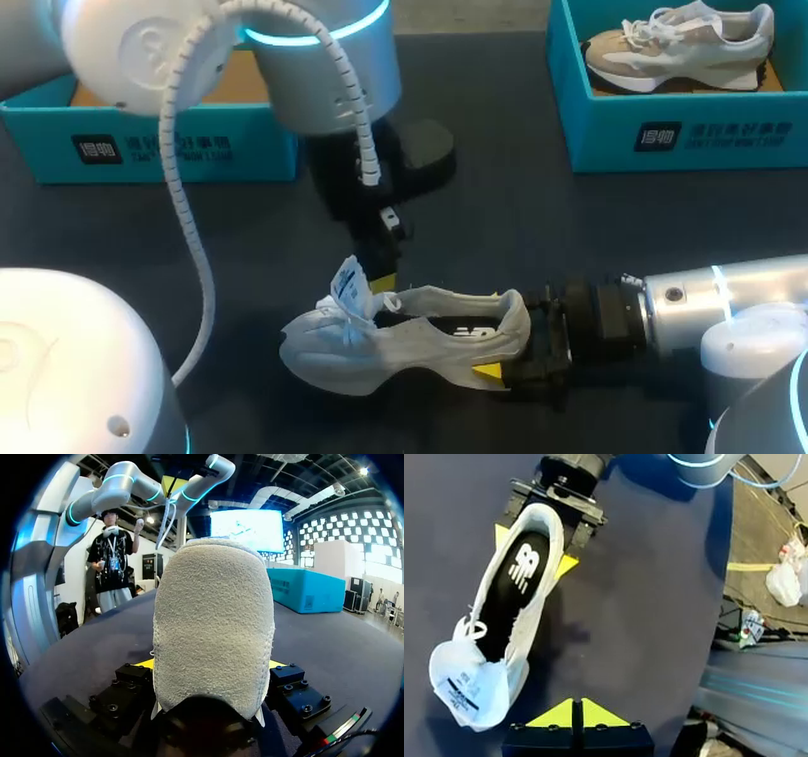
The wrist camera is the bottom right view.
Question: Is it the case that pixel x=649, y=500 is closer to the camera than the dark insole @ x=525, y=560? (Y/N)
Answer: N.

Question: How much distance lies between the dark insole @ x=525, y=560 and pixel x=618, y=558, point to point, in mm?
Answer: 148 mm.

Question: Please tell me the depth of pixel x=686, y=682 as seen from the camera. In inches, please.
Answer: 16.0 in.

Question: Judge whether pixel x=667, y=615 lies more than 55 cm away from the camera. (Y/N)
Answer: N.

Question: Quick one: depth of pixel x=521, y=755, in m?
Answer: 0.070 m.

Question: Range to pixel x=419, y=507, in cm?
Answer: 28.0 cm.

